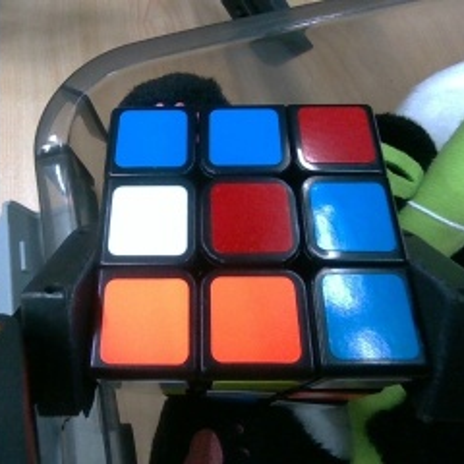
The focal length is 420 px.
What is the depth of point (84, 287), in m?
0.07
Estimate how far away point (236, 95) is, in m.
0.15
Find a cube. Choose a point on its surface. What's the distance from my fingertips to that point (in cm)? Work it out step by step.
Where the fingertips would meet: pixel (229, 256), depth ~ 11.2 cm
Cube: pixel (254, 240), depth ~ 7.6 cm
Ahead = object depth - fingertip depth = 7.6 - 11.2 = -3.6 cm
Right of the fingertips ~ 0.2 cm
Down from the fingertips ~ -0.5 cm
Total distance = sqrt(ahead**2 + right**2 + down**2) = sqrt((-3.6)**2 + 0.2**2 + (-0.5)**2) = 3.6 cm
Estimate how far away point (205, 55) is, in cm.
13.6
